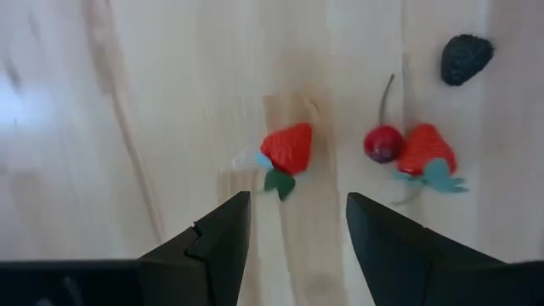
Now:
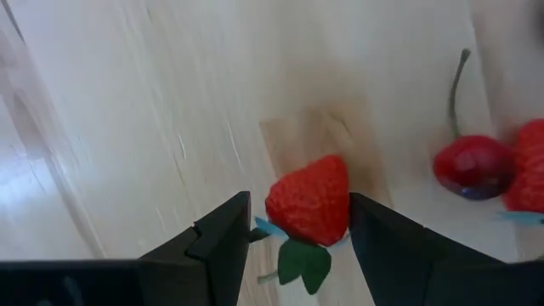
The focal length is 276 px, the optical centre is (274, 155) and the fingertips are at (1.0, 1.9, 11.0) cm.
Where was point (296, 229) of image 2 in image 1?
[277, 163]
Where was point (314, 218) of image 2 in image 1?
[288, 159]
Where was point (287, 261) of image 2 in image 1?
[270, 180]
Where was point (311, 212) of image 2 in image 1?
[287, 156]
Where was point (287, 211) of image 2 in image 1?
[273, 154]
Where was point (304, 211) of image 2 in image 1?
[283, 155]
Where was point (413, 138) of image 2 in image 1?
[356, 119]
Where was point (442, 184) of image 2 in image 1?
[365, 152]
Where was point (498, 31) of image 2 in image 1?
[414, 66]
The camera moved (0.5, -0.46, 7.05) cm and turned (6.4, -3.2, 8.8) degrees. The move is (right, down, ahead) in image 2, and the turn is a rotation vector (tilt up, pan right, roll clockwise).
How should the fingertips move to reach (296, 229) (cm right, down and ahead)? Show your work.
In image 1: (277, 163)
Lens distortion: small
Corrected for the turn = (277, 163) rotated by (-6.4, 3.2, -8.8) degrees = (296, 192)
Disparity in y = 192 − 229 = -37 px
Pixels from centre = 192 − 155 = 37 px
Depth = (focal length × move down − pixels from centre × move ahead) / disparity = (276 × (-0.46) − 37 × 7.05) / (-37) = (-126.96 − 260.85) / (-37) = -387.81 / (-37) = 10.5 cm
Right of the camera = (x − centre x) × depth / focal length = (296 − 274) × 10.5 / 276 = 0.8 cm
Down from the camera = (y − centre y) × depth / focal length = (229 − 155) × 10.5 / 276 = 2.8 cm
Offset = (right, down, depth) − fingertips = (0.8, 2.8, 10.5) − (1.0, 1.9, 11.0) = (-0.2, 0.9, -0.5) cm
Between the fingers? yes
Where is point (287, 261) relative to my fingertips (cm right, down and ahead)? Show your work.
In image 1: (270, 180)
Lens distortion: small
Corrected for the turn = (270, 180) rotated by (-6.4, 3.2, -8.8) degrees = (292, 211)
Disparity in y = 211 − 261 = -50 px
Pixels from centre = 211 − 155 = 56 px
Depth = (focal length × move down − pixels from centre × move ahead) / disparity = (276 × (-0.46) − 56 × 7.05) / (-50) = (-126.96 − 394.8) / (-50) = -521.76 / (-50) = 10.4 cm
Right of the camera = (x − centre x) × depth / focal length = (287 − 274) × 10.4 / 276 = 0.5 cm
Down from the camera = (y − centre y) × depth / focal length = (261 − 155) × 10.4 / 276 = 4.0 cm
Offset = (right, down, depth) − fingertips = (0.5, 4.0, 10.4) − (1.0, 1.9, 11.0) = (-0.5, 2.1, -0.6) cm
Between the fingers? maybe
